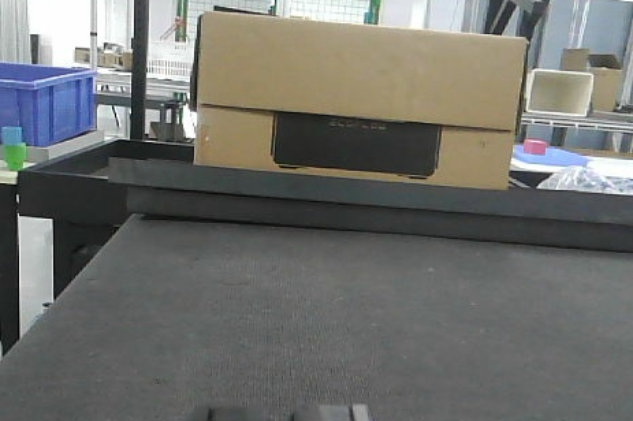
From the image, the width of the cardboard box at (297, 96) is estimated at 0.21 m.
